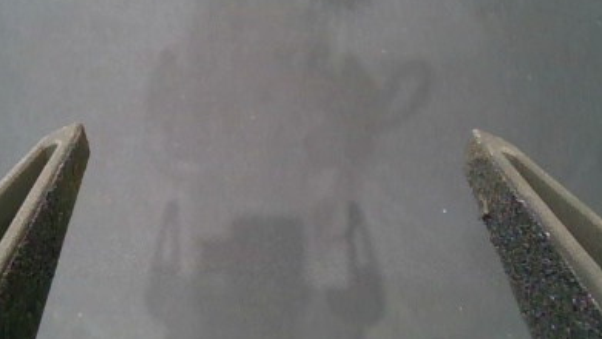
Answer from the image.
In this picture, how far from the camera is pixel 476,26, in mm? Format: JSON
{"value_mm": 303}
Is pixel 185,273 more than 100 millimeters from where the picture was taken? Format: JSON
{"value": true}
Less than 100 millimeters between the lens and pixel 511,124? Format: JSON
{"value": false}
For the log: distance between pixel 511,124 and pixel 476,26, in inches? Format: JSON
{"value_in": 2.3}
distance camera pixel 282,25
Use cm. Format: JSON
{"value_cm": 29.4}
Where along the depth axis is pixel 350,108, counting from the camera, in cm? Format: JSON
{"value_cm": 29.4}
